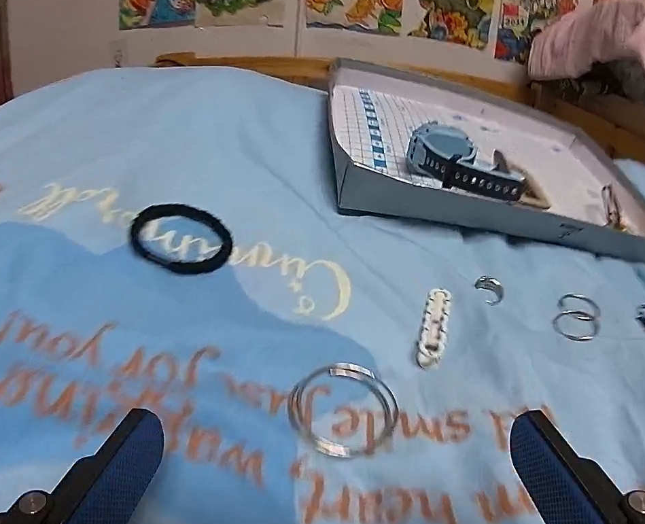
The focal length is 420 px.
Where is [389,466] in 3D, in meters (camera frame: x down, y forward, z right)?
(0.081, 0.150, 0.026)

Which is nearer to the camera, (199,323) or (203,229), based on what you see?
(199,323)

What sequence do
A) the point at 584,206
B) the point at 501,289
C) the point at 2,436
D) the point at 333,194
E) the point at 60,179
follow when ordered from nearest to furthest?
the point at 2,436 → the point at 60,179 → the point at 501,289 → the point at 333,194 → the point at 584,206

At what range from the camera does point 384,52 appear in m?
1.062

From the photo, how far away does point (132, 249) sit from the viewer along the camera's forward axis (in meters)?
0.203

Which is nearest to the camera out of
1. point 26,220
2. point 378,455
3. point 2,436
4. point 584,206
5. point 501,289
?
point 2,436

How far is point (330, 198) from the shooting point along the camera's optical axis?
0.957 feet

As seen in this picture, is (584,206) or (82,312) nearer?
(82,312)

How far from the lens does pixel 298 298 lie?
0.719 feet

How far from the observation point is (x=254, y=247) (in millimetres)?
237

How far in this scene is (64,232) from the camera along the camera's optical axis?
185mm

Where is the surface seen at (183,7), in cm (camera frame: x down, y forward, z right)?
(-73.3, 98.9, -39.7)

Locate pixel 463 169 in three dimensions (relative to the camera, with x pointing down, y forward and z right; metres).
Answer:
(-0.064, 0.269, 0.095)

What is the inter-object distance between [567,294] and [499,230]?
0.071 meters

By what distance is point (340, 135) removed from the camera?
14.09 inches

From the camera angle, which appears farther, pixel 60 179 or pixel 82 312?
pixel 60 179

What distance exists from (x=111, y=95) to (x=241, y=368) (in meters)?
0.300

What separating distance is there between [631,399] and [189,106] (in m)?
0.367

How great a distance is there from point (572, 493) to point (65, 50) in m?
1.497

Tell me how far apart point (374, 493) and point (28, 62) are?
5.113 ft

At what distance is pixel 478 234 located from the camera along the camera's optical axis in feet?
0.984

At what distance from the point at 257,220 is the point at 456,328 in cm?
13.3

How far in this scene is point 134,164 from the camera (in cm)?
24.7
